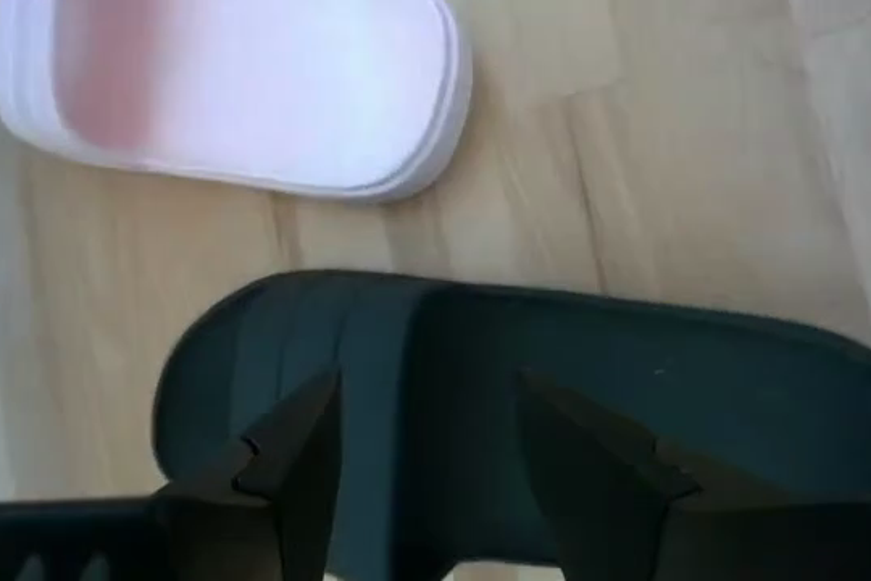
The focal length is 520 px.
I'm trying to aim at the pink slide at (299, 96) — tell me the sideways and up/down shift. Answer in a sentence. To center the pink slide on the tool axis, the gripper moves 38 millimeters to the left and 59 millimeters up.
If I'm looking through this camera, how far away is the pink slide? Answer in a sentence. Seen from the camera, the pink slide lies at a depth of 180 millimeters.
